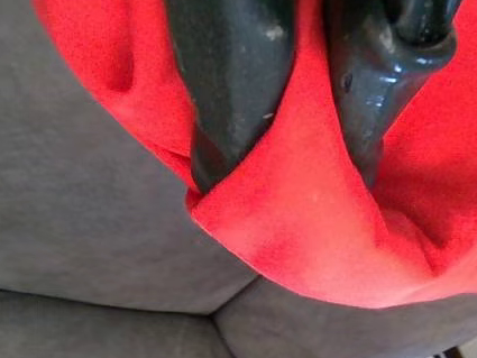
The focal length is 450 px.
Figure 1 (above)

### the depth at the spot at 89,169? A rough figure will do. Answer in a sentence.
In this image, the depth of the spot at 89,169 is roughly 406 mm.

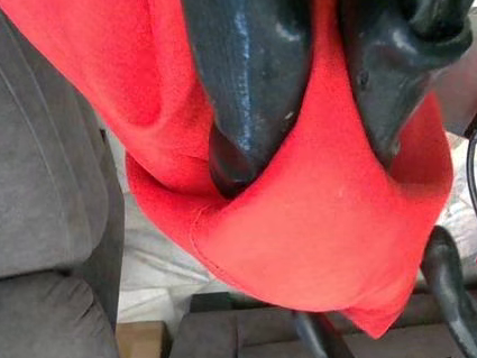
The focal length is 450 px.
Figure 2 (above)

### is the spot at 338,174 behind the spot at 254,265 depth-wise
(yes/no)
No

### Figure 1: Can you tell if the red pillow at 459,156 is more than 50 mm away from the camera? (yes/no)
Yes

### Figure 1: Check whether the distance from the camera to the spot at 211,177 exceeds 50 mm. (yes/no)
Yes

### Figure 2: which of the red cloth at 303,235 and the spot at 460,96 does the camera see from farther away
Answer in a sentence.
For the red cloth at 303,235 versus the spot at 460,96, the deeper object is the spot at 460,96.

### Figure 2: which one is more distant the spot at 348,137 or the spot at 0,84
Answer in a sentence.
Of the pair the spot at 348,137 and the spot at 0,84, the one farther out is the spot at 0,84.

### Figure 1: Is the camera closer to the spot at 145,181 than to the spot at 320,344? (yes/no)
Yes

